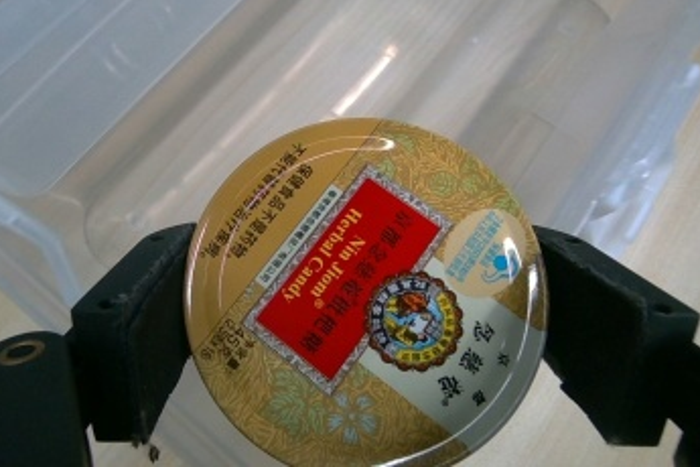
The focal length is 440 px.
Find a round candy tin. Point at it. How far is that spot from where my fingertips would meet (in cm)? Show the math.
Where the fingertips would meet: at (356, 252), depth ≈ 11.4 cm
Round candy tin: at (368, 279), depth ≈ 7.9 cm
Ahead = object depth - fingertip depth = 7.9 - 11.4 = -3.5 cm
Right of the fingertips ≈ -0.1 cm
Down from the fingertips ≈ 0.2 cm
Straight-line distance = √(ahead² + right² + down²) = √((-3.5)² + (-0.1)² + 0.2²) = 3.5 cm
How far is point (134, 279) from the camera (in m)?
0.073
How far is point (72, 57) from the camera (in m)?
0.261
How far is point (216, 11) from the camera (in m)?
0.272
